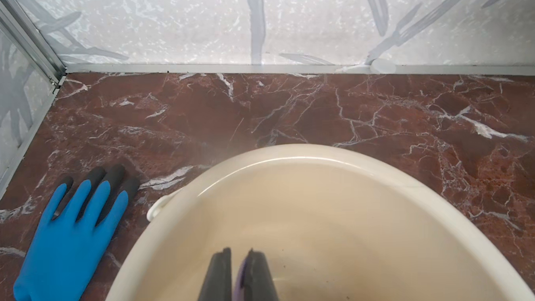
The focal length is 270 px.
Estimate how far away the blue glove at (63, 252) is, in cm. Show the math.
Real size ≈ 8.1 cm
Opposite edges: (33, 237), (95, 269)
Size in pixels = sqrt((95 - 33)^2 + (269 - 237)^2) = 70 px
Distance = focal length * real size / size in pixels = 270 * 8.1 / 70 = 31.2 cm
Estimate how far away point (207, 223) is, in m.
0.187
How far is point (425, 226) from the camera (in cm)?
15.1
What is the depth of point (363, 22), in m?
0.425
